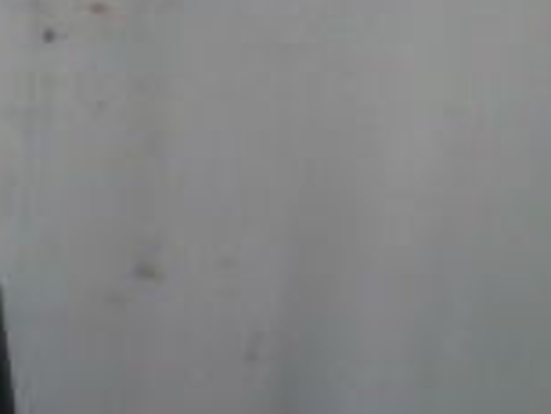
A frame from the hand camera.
How far away does point (513, 16) sit from the point where this was shot, in m?
From the viewpoint of this photo, point (513, 16) is 0.227 m away.
So is point (34, 412) further from the camera than 0.1 m, would you say?
yep
please estimate depth for point (387, 279)
Use m.
In camera coordinates, point (387, 279) has a depth of 0.237 m.
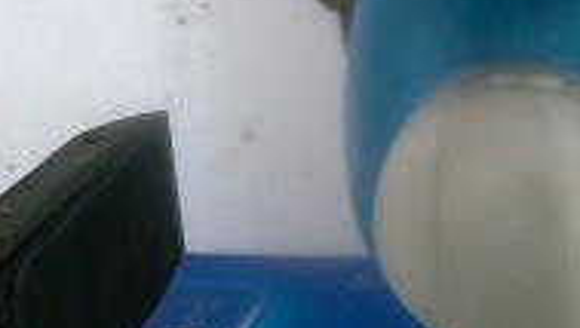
How far away does point (314, 179) sit from the point where this was shot, in m?
From the viewpoint of this photo, point (314, 179) is 0.399 m away.
So is point (59, 7) further from the camera than 0.2 m, would you say?
yep
please estimate depth for point (170, 56)
Use m.
In camera coordinates, point (170, 56) has a depth of 0.398 m.
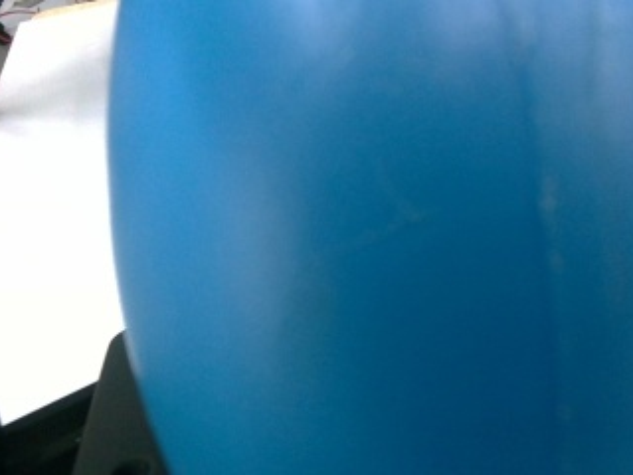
How far away does point (56, 218) sit from the point where this was shot, in m?
From the viewpoint of this photo, point (56, 218) is 0.262 m away.
So is point (101, 236) further from the camera than 0.1 m, would you say?
yep
please estimate depth for point (24, 341)
Use m.
In camera coordinates, point (24, 341) has a depth of 0.207 m.
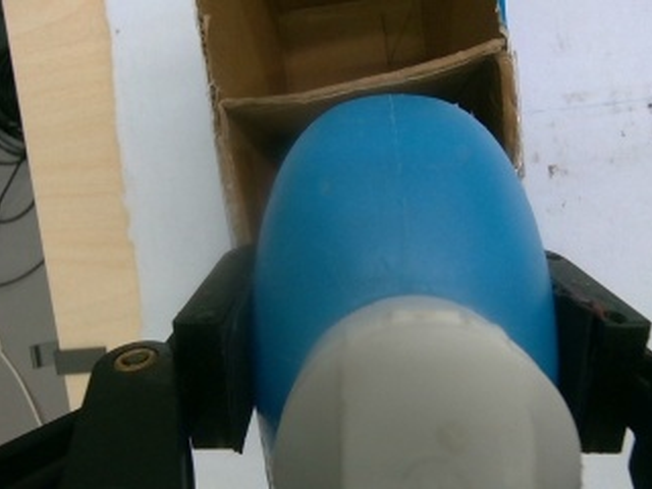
How far away does point (151, 420) sit from the point where this was shot, in m?
From the viewpoint of this photo, point (151, 420) is 0.058 m away.
So is point (461, 39) further from the camera than 0.1 m, would you say?
yep
please estimate depth for point (125, 164)
Use m.
In camera coordinates, point (125, 164) has a depth of 0.335 m.
